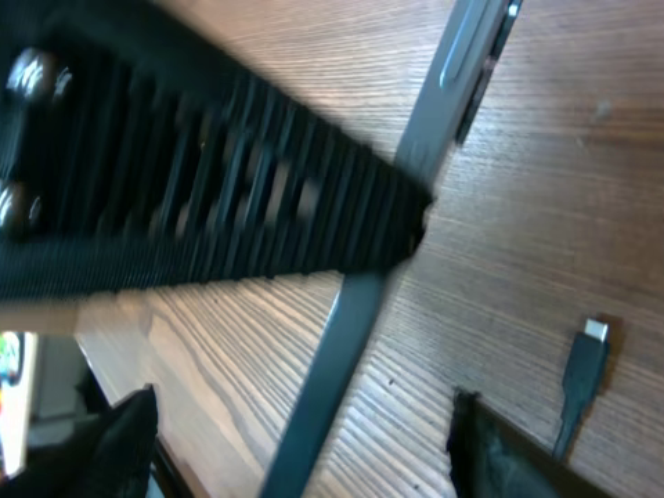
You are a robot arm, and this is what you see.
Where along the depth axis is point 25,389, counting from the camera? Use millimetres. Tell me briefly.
The z-distance from the camera to point 25,389 is 1647 mm.

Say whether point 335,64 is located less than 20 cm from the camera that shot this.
Nope.

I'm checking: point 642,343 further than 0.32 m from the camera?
Nope.

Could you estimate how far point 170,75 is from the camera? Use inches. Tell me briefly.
Point 170,75 lies at roughly 2.7 in from the camera.

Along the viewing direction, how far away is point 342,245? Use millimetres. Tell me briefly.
The range from the camera to point 342,245 is 70 mm.

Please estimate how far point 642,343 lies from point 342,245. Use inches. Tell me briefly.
A string stretched from point 642,343 to point 342,245 would measure 5.9 in.

